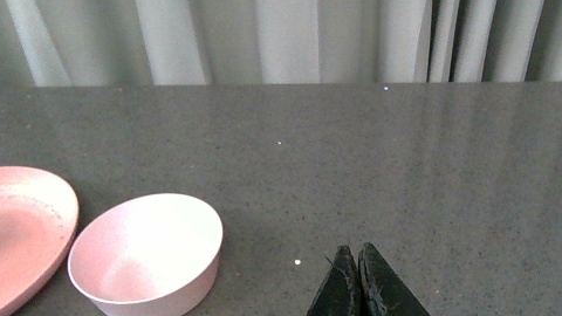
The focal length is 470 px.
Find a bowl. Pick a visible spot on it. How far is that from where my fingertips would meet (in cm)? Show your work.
Where the fingertips would meet: at (355, 257), depth ~ 10.0 cm
Bowl: at (145, 261), depth ~ 41.4 cm
Ahead = object depth - fingertip depth = 41.4 - 10.0 = 31.4 cm
Right of the fingertips ~ -16.2 cm
Down from the fingertips ~ 7.4 cm
Distance = sqrt(ahead**2 + right**2 + down**2) = sqrt(31.4**2 + (-16.2)**2 + 7.4**2) = 36.1 cm
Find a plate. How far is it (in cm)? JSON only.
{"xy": [15, 214], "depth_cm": 46.9}
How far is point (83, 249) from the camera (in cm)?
38.4
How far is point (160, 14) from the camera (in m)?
0.68
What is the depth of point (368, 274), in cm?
8.8
